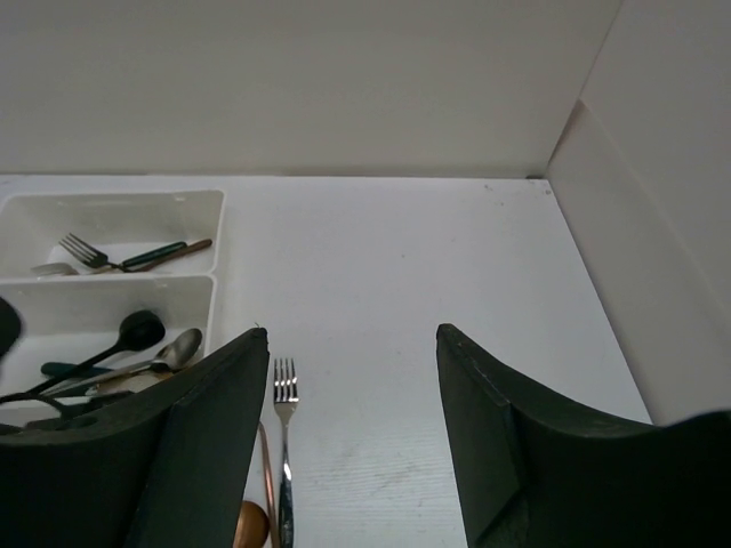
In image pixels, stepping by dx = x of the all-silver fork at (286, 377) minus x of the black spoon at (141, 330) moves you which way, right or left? right
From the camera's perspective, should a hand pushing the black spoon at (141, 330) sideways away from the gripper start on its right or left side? right
